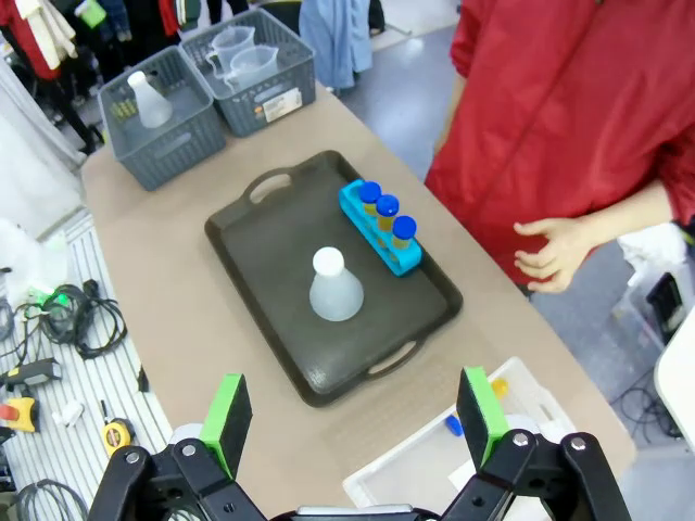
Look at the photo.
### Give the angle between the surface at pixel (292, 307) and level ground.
about 0°

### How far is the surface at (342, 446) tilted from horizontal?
about 0°

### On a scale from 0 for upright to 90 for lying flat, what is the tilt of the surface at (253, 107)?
about 5°

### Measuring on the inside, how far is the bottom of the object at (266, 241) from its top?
about 2.3 centimetres

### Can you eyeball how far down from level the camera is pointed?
about 64°

